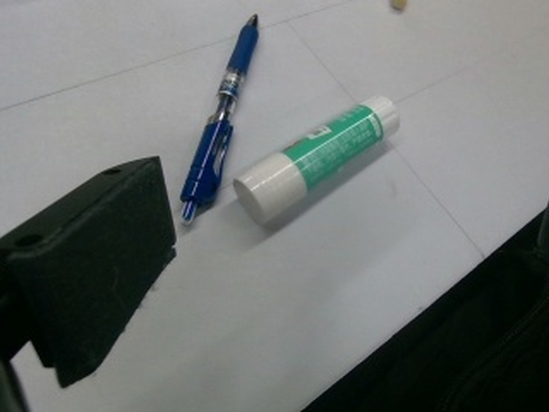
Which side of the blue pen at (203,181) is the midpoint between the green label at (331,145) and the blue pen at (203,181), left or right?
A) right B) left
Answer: A
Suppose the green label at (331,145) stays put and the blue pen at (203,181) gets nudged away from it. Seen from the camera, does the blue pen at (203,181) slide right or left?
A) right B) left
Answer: B
